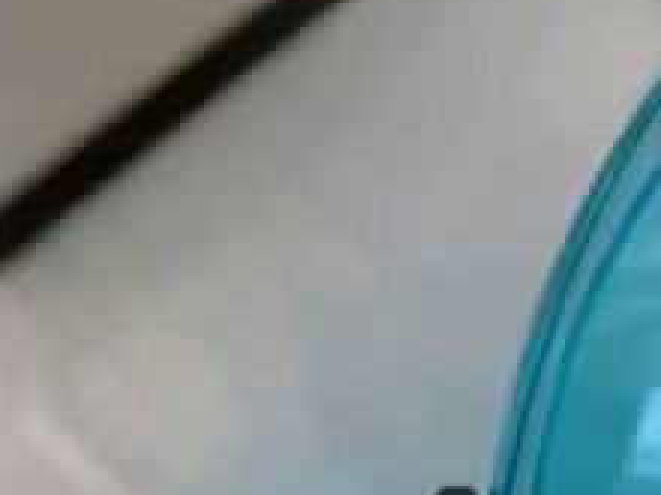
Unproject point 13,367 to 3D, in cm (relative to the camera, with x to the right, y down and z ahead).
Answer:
(-6.3, 2.4, 19.6)

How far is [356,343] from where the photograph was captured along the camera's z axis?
22.3 cm

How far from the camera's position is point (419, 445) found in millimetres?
220

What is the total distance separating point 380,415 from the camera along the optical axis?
219 mm

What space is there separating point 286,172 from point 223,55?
0.031m

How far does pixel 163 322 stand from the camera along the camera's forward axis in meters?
0.209

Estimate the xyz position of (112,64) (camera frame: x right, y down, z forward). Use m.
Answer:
(-0.048, -0.040, 0.225)

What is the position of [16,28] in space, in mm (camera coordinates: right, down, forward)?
(-68, -47, 219)

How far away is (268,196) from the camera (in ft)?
0.746

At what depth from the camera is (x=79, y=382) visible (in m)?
0.200

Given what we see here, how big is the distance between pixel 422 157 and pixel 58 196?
0.289 ft

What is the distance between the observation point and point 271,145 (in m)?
0.232

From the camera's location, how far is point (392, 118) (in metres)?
0.245

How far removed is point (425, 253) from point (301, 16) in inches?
2.59

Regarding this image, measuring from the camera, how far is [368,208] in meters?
0.235

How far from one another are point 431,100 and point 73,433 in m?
0.121
